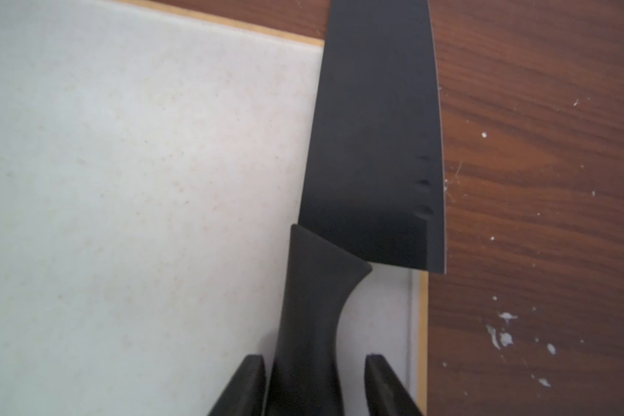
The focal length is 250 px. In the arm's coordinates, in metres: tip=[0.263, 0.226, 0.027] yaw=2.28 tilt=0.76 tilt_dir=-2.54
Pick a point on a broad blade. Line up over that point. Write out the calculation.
Broad blade: pixel (374, 114)
Spot straight below the gripper: (304, 361)
Error right in the picture ≈ 0.035 m
Error up in the picture ≈ 0.107 m
Picture right, in the arm's axes = (cos(yaw), sin(yaw)) = (cos(2.28), sin(2.28)) = (-0.651, 0.759)
Picture up, in the arm's axes = (-sin(yaw), cos(yaw)) = (-0.759, -0.651)
Move = error right * picture right + error up * picture up = 0.035 * (-0.651, 0.759) + 0.107 * (-0.759, -0.651) = (-0.104, -0.043) m
Goal = tip + move = (0.263, 0.226) + (-0.104, -0.043) = (0.159, 0.183) m
Length of the move = sqrt((-0.104)^2 + (-0.043)^2) = 0.113 m
Lined up already (within 0.02 m)? 0.113 >= 0.02, so no
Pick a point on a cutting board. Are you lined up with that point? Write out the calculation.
Cutting board: pixel (115, 190)
Spot straight below the gripper: (304, 361)
Error right in the picture ≈ -0.086 m
Error up in the picture ≈ 0.064 m
Picture right, in the arm's axes = (cos(yaw), sin(yaw)) = (cos(2.28), sin(2.28)) = (-0.651, 0.759)
Picture up, in the arm's axes = (-sin(yaw), cos(yaw)) = (-0.759, -0.651)
Move = error right * picture right + error up * picture up = -0.086 * (-0.651, 0.759) + 0.064 * (-0.759, -0.651) = (0.007, -0.107) m
Goal = tip + move = (0.263, 0.226) + (0.007, -0.107) = (0.270, 0.119) m
Length of the move = sqrt(0.007^2 + (-0.107)^2) = 0.107 m
Lined up (within 0.02 m)? 0.107 >= 0.02, so no
